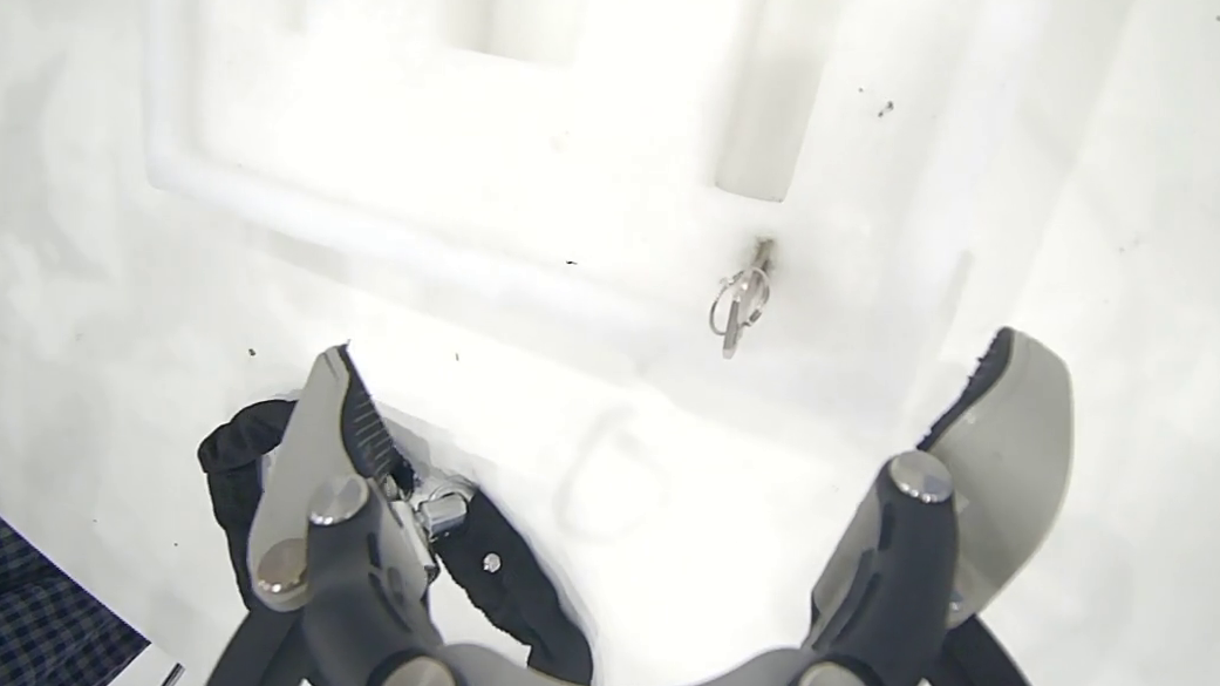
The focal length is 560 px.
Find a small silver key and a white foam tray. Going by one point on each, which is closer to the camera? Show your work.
Small silver key: at (742, 294), depth ≈ 15.9 cm
White foam tray: at (410, 192), depth ≈ 19.3 cm
Compare the depths: 15.9 < 19.3
Closer to the camera: small silver key
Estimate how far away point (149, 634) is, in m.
0.40
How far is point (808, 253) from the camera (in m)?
0.15
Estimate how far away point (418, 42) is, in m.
0.18
